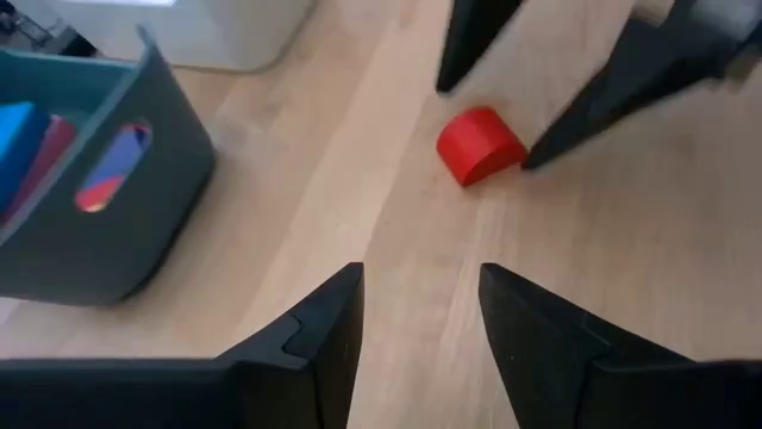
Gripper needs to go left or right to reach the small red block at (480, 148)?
Right.
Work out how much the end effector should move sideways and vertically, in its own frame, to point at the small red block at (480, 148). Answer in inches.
Right by 1.4 in, up by 0.9 in.
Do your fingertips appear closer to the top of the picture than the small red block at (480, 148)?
No.
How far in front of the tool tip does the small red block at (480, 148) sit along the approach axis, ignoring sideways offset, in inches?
3.6 in.
